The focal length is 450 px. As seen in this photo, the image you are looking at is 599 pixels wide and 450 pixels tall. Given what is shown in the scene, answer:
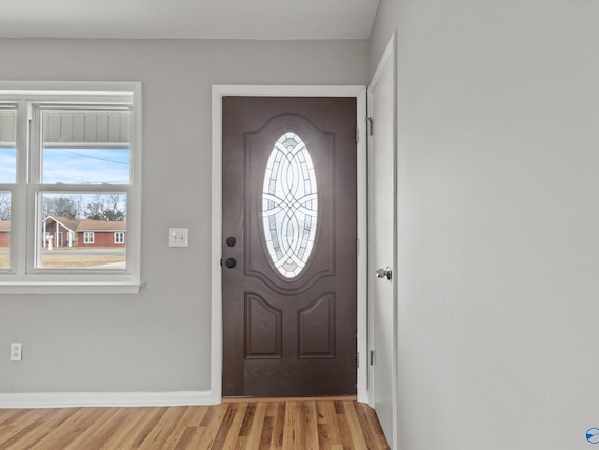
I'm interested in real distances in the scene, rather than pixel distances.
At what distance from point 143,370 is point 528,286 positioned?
2726 mm

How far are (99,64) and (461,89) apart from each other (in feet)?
8.62

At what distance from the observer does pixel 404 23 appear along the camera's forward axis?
74.6 inches

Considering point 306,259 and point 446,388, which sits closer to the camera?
point 446,388

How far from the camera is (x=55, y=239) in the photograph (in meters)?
3.13

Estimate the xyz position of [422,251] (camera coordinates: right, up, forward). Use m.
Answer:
(0.45, -0.10, 1.63)

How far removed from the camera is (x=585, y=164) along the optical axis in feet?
2.22

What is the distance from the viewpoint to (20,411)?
2.91m

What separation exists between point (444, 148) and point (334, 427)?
184cm

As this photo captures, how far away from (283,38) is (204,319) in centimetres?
193

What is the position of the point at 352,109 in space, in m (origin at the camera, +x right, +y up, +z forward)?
(0.35, 0.78, 3.02)

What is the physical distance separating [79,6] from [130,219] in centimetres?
130

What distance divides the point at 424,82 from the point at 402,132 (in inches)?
14.5

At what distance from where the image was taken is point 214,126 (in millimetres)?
2994

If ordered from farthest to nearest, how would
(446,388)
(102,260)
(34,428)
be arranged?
(102,260)
(34,428)
(446,388)

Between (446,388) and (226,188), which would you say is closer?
(446,388)

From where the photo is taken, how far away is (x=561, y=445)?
2.46 feet

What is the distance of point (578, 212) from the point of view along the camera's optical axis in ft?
2.27

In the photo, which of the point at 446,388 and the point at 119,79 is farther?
the point at 119,79

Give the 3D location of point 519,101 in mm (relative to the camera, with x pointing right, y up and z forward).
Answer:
(438, 245, 886)

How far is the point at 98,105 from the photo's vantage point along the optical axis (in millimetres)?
3140

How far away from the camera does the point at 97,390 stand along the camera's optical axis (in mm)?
2995

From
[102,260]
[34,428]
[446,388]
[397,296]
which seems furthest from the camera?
[102,260]
